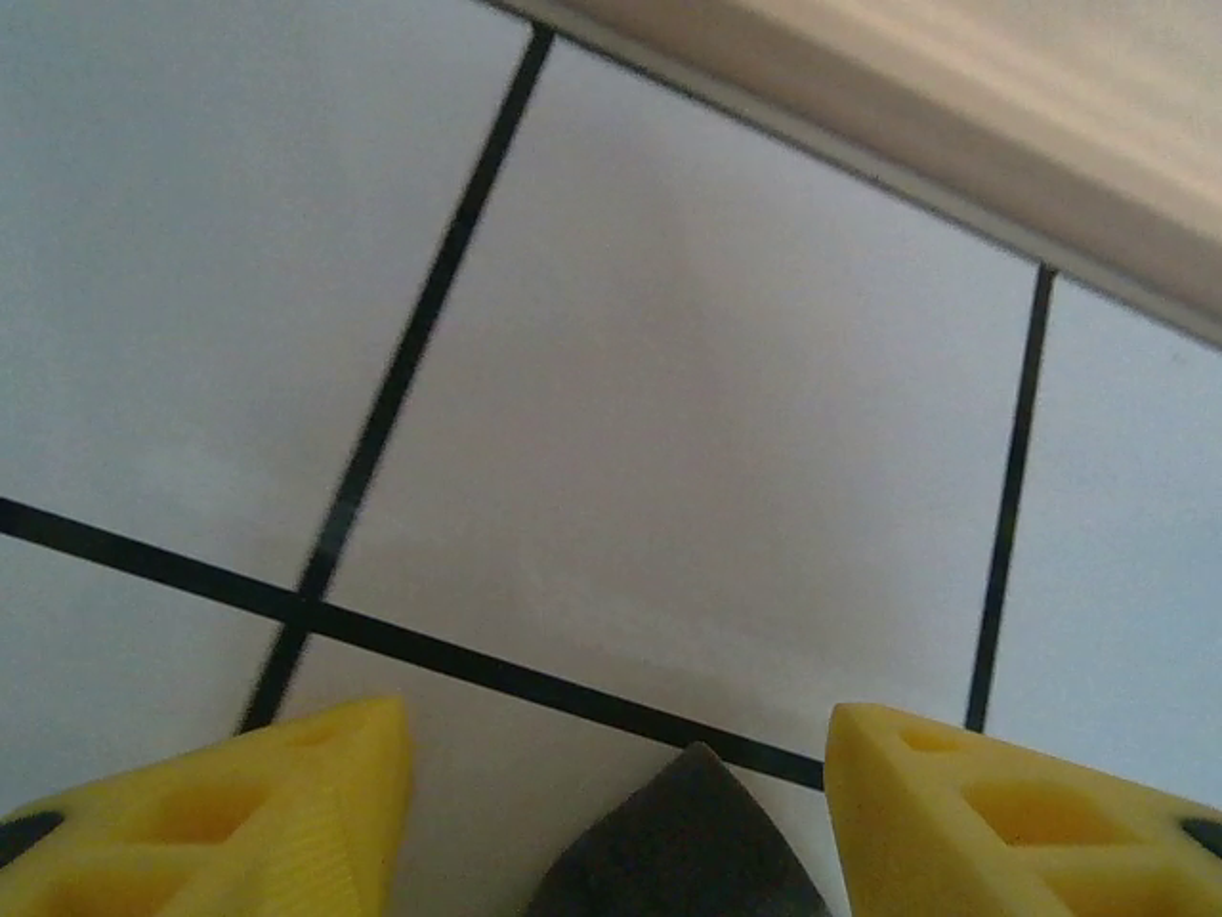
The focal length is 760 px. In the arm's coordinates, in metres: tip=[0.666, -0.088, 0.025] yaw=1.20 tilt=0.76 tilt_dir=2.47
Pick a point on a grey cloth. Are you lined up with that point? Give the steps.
Grey cloth: pixel (690, 849)
Going straight down, the gripper lands at: (600, 732)
Error right in the image ≈ 0.008 m
Error up in the image ≈ -0.013 m
Image right, in the arm's axes = (cos(yaw), sin(yaw)) = (cos(1.20), sin(1.20)) = (0.362, 0.932)
Image up, in the arm's axes = (-sin(yaw), cos(yaw)) = (-0.932, 0.362)
Move = error right × image right + error up × image up = 0.008 × (0.362, 0.932) + (-0.013) × (-0.932, 0.362) = (0.015, 0.003) m
Goal = tip + move = (0.666, -0.088) + (0.015, 0.003) = (0.681, -0.085) m
Distance to move = √(0.015² + 0.003²) = 0.015 m
Lined up (within 0.02 m)? 0.015 < 0.02, so yes
